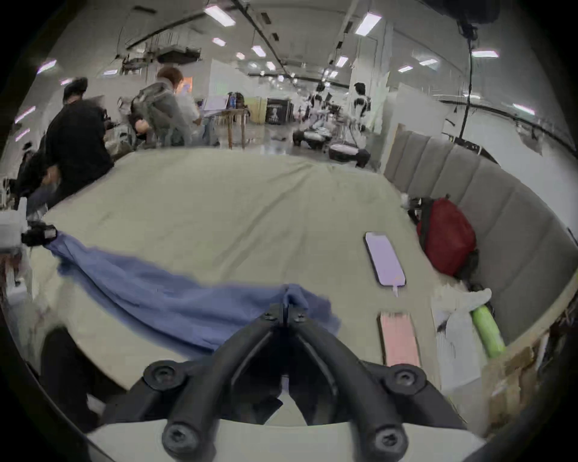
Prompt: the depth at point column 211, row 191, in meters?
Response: Point column 211, row 191 sits about 0.504 meters away.

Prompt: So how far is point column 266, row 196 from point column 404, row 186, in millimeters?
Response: The distance is about 717 millimeters.

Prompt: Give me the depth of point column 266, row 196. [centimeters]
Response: 51.8 centimeters, roughly.

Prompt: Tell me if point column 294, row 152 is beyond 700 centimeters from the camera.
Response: no

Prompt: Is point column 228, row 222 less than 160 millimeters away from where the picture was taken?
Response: no

